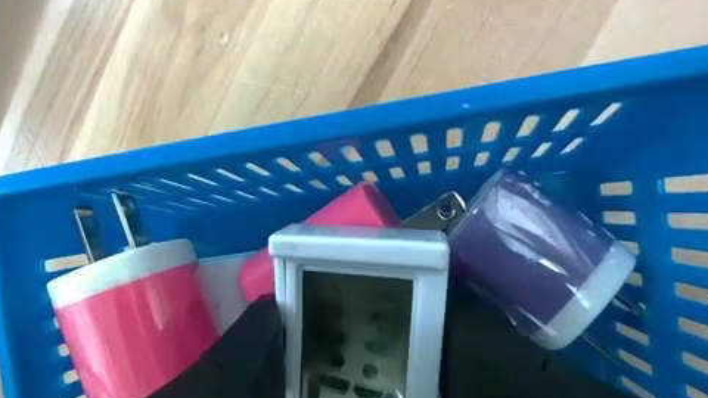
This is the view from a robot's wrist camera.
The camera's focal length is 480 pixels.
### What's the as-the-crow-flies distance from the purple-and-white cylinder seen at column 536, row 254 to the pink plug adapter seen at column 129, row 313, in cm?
Roughly 8.9cm in a straight line.

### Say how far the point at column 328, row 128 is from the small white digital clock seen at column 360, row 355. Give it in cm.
Somewhere around 4.3cm.

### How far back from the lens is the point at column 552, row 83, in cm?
8.1cm, roughly.

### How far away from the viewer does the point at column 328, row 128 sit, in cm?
I'd estimate 8.6cm.

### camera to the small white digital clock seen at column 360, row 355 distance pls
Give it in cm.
Depth: 9.0cm.

